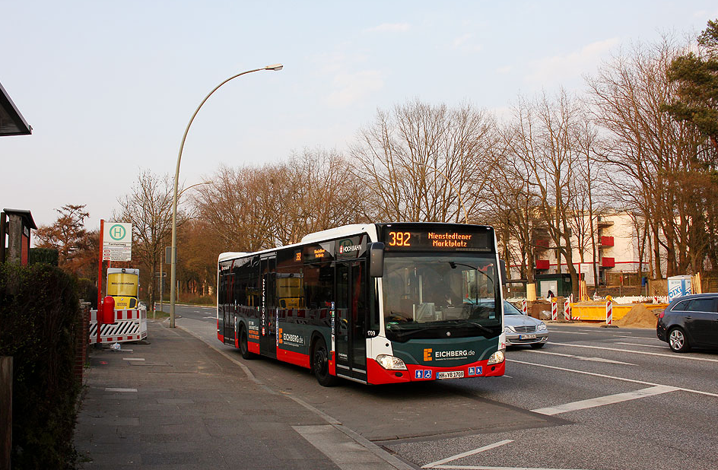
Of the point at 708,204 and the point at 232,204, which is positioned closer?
the point at 708,204

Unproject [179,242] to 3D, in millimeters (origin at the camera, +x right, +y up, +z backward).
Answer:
(-15625, -697, -58322)

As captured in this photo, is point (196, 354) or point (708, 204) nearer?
point (196, 354)

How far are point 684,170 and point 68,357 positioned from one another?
37083mm

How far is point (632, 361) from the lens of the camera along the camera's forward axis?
15004 mm

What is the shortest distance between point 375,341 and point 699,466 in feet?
16.3

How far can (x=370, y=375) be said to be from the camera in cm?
1041

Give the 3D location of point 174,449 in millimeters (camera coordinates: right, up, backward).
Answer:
(-1908, -2215, -6915)

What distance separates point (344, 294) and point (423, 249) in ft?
5.33

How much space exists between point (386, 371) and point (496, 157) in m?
39.8

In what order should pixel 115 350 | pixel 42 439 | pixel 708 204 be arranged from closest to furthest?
1. pixel 42 439
2. pixel 115 350
3. pixel 708 204

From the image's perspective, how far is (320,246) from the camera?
12688 mm

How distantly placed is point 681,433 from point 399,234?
490 cm

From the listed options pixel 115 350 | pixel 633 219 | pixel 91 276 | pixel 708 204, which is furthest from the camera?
pixel 91 276

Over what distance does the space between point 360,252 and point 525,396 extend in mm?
3542

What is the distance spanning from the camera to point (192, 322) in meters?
36.9

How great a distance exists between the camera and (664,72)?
3886 centimetres

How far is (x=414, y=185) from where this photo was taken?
162 feet

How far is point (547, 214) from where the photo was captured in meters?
47.2

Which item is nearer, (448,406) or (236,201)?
(448,406)

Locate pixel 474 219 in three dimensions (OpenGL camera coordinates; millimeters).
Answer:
(8351, 1122, -48120)

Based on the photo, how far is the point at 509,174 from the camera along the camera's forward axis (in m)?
48.2

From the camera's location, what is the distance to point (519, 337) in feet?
60.6
